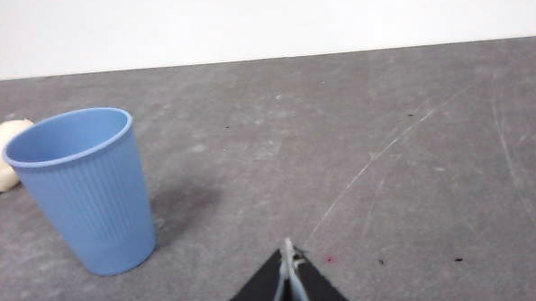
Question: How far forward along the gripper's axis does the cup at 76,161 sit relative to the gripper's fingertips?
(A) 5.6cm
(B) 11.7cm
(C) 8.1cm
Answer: B

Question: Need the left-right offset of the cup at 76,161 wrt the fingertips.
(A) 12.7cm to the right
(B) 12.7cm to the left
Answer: B

